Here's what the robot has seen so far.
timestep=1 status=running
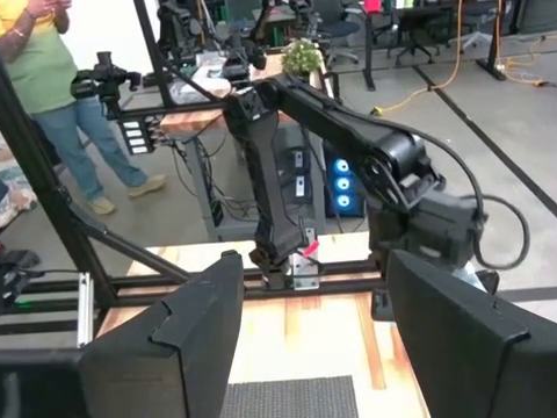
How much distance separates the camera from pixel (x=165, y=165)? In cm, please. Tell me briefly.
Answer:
That's 318 centimeters.
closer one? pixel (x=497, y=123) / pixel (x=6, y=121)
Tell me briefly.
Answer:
Pretty sure it's pixel (x=6, y=121).
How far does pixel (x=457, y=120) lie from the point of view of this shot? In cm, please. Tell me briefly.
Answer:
Estimated at 335 centimeters.
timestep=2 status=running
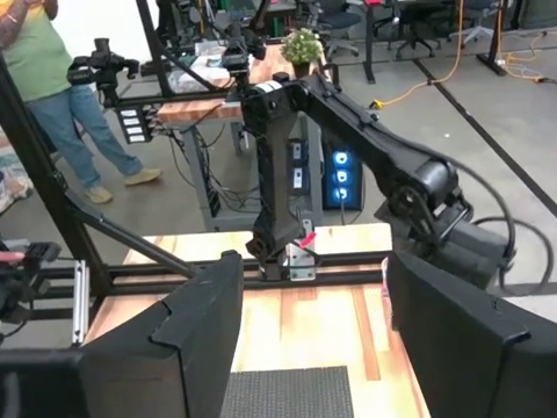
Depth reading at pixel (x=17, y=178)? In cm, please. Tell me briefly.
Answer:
About 301 centimeters from the camera.
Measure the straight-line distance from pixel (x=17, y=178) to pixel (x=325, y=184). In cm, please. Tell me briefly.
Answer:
Somewhere around 247 centimeters.
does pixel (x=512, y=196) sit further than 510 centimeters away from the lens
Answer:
no
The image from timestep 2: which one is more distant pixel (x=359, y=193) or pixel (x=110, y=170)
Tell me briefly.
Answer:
Pixel (x=110, y=170) lies farther out.
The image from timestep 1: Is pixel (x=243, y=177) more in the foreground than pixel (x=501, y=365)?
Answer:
no
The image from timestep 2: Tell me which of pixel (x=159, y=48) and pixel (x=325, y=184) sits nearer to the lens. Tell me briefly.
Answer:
Pixel (x=159, y=48), by the look of it.
